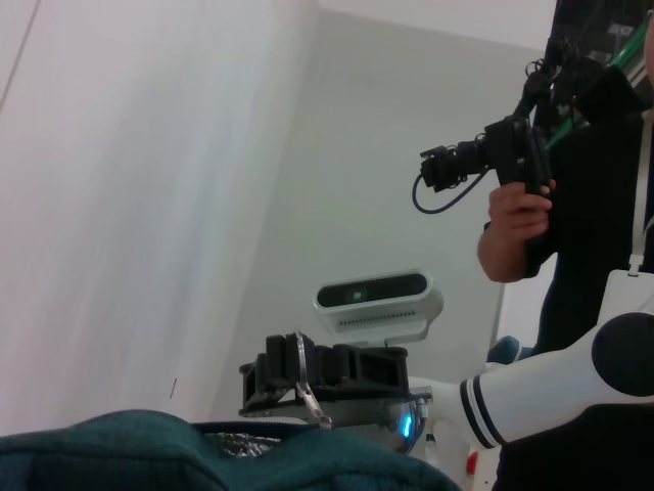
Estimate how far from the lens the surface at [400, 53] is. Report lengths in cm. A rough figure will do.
Approximately 173 centimeters.
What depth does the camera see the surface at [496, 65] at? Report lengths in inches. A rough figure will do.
Somewhere near 68 inches.
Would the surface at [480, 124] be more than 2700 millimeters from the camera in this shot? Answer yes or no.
no
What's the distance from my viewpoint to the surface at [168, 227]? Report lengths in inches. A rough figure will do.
Maybe 40 inches.
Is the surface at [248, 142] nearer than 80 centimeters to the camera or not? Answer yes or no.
no
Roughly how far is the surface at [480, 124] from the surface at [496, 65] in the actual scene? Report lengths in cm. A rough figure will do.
Around 18 centimeters, point to point.
